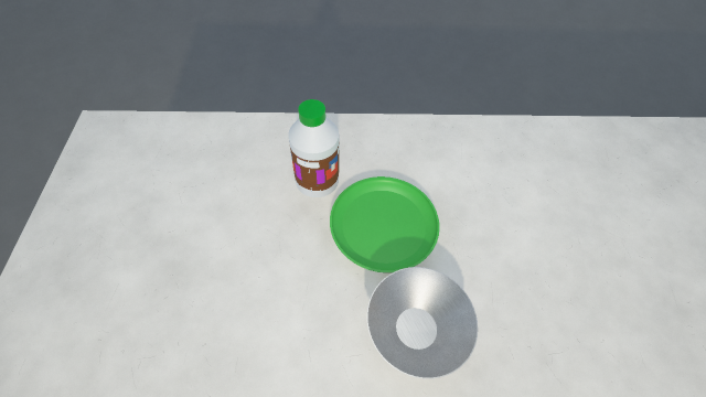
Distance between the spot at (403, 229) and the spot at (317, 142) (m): 0.16
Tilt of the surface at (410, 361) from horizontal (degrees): 45
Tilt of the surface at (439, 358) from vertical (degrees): 45
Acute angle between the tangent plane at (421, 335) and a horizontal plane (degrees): 0
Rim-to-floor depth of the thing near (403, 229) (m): 0.01
